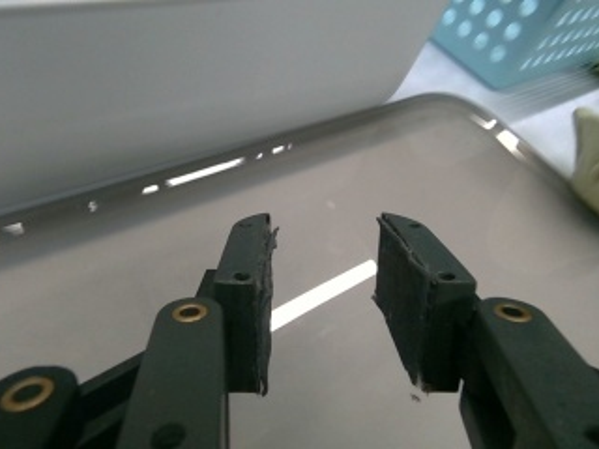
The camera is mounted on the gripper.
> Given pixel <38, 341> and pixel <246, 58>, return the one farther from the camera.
pixel <246, 58>
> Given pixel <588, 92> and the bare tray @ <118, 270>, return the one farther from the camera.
pixel <588, 92>
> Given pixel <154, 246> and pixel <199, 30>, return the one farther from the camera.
pixel <154, 246>
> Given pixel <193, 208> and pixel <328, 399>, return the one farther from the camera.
pixel <193, 208>
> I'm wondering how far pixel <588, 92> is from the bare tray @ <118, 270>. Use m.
0.351
